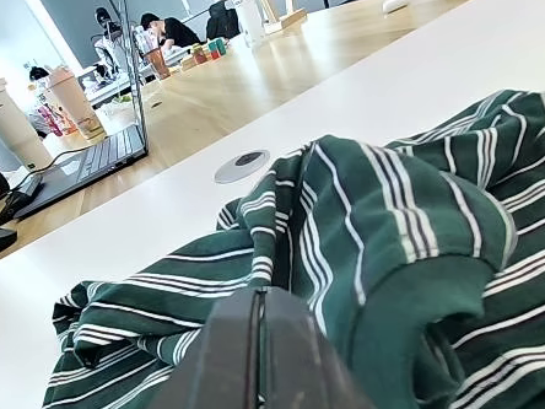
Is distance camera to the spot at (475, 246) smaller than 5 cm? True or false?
false
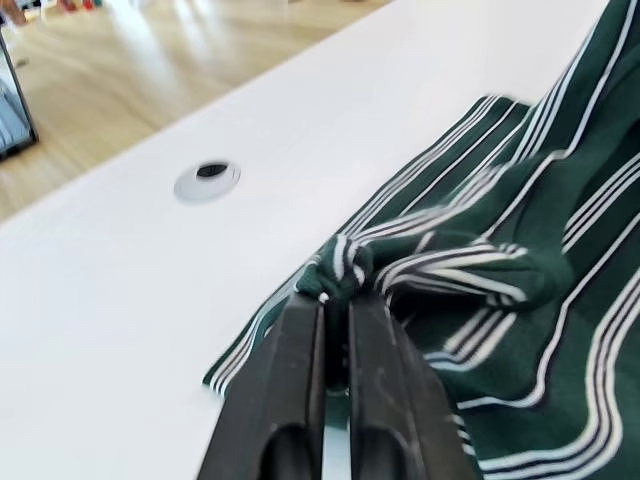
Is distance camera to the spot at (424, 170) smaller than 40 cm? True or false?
true
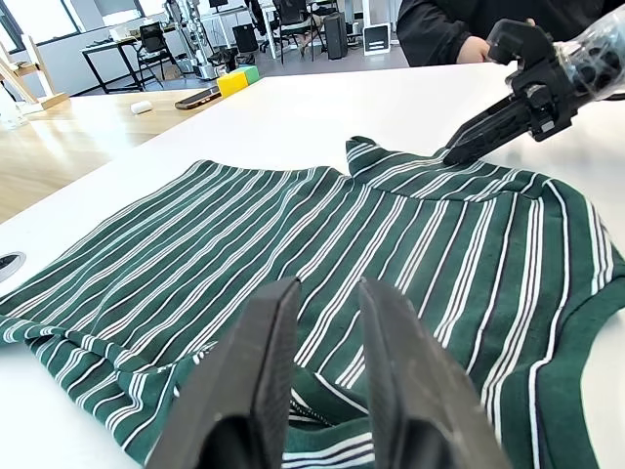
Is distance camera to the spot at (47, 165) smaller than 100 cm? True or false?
true
